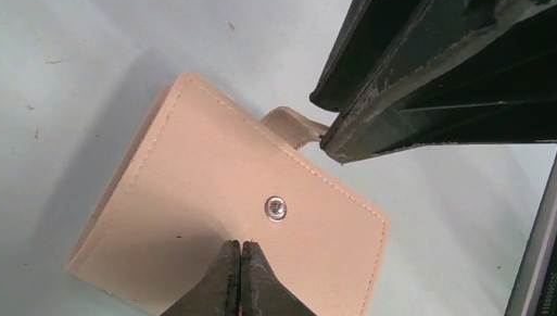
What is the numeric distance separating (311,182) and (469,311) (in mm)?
145

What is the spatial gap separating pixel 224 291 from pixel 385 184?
15.7 centimetres

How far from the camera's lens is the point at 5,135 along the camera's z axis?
0.453 ft

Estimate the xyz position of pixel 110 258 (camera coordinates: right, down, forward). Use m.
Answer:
(-0.049, 0.029, 0.129)

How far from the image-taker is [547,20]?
0.100 m

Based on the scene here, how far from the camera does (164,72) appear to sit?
0.178m

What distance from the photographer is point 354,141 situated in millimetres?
137

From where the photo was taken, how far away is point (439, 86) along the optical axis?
117 mm

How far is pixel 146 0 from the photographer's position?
0.594ft

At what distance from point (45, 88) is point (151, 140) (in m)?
0.042

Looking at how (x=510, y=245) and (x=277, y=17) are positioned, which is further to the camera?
(x=510, y=245)

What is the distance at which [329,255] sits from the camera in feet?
0.558

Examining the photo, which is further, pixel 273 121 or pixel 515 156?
pixel 515 156

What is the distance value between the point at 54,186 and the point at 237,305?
82mm

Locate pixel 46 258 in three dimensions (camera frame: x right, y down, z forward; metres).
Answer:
(-0.071, 0.031, 0.136)

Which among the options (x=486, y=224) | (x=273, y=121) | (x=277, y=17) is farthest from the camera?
(x=486, y=224)

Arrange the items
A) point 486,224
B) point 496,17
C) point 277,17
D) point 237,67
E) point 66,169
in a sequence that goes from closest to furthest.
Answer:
point 496,17
point 66,169
point 237,67
point 277,17
point 486,224

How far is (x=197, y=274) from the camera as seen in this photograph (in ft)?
0.465

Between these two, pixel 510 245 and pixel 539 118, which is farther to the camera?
pixel 510 245

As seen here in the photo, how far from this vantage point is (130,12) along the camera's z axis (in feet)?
0.577

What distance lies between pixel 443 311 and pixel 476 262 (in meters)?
0.044

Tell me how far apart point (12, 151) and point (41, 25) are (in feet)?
0.148

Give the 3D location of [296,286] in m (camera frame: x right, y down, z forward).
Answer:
(0.006, 0.044, 0.160)
